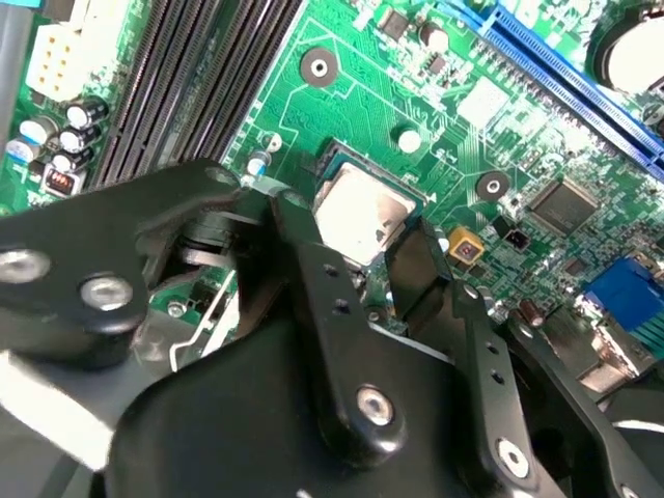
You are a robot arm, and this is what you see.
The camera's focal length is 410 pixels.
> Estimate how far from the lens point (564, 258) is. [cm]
16.8
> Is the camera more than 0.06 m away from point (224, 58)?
Yep.
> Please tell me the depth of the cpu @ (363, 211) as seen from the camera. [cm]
15.0
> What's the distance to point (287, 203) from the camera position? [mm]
113
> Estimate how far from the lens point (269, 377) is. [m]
0.068
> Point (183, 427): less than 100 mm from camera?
Yep.
